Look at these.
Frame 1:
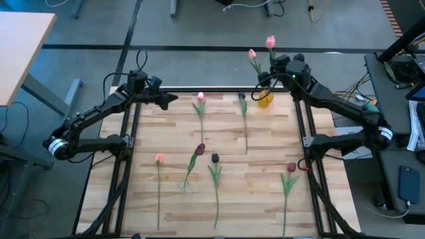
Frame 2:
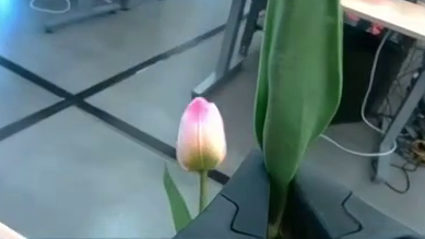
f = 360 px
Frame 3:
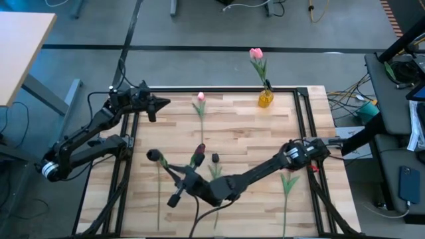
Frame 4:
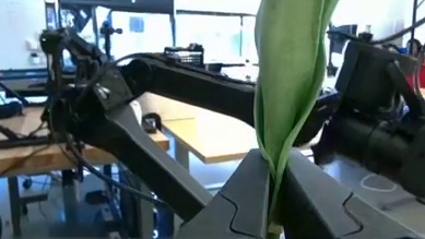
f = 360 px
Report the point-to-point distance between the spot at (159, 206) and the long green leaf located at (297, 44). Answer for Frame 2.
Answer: Best guess: 1.54 metres.
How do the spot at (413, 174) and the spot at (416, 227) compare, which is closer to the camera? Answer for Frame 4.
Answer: The spot at (413, 174) is closer to the camera.
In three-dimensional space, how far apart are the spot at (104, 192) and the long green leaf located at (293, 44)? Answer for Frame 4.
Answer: Estimated: 2.35 metres.
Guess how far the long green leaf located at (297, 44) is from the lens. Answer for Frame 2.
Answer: Maybe 0.08 metres.
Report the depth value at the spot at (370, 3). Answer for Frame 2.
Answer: 1.83 metres from the camera.
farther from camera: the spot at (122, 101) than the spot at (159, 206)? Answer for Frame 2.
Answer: Yes.
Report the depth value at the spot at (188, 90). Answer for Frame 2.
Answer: Depth: 2.32 metres.
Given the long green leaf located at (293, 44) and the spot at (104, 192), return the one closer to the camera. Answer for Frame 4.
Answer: The long green leaf located at (293, 44), by the look of it.
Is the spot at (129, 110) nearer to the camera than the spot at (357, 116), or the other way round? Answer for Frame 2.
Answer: Looks like the spot at (129, 110).
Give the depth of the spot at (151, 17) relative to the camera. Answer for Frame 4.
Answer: Estimated at 4.78 metres.
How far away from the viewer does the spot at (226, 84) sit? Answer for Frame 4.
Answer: Somewhere near 0.40 metres.
